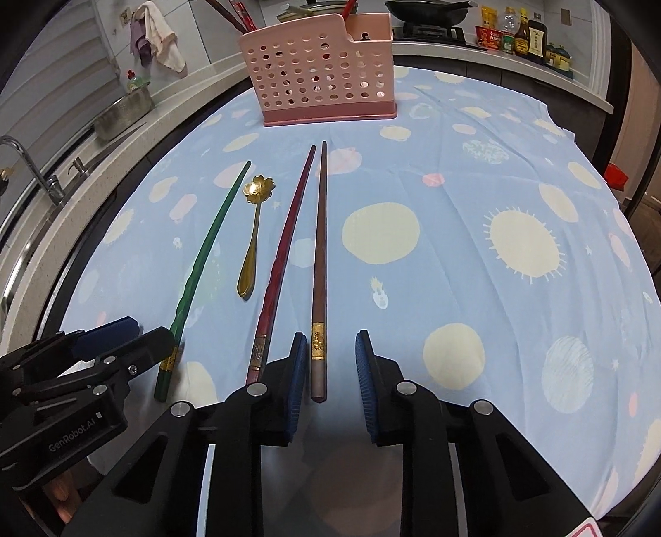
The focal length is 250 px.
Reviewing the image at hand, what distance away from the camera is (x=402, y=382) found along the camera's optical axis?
3.11 inches

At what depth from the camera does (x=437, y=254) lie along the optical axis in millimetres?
150

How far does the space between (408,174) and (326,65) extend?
0.176m

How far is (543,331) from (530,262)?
50 millimetres

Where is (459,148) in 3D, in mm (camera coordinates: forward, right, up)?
(213, 129, 132)

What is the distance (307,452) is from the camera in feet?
0.329

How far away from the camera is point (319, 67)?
8.80 inches

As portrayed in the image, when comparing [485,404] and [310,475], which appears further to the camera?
[310,475]

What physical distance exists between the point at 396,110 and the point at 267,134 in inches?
6.68

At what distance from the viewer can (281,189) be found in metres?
0.210

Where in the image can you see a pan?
[425, 10]

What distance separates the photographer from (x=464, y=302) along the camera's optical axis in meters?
0.129

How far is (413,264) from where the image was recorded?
0.148 meters

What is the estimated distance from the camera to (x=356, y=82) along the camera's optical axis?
0.780ft

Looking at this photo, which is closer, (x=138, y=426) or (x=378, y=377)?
(x=378, y=377)

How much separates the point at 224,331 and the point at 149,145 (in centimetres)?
45.0

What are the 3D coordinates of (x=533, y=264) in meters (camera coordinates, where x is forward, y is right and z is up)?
(0.133, 0.135, 0.009)

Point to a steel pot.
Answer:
[123, 111]

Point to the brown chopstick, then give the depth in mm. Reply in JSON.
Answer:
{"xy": [319, 256], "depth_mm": 162}

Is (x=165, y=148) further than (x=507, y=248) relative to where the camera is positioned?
Yes
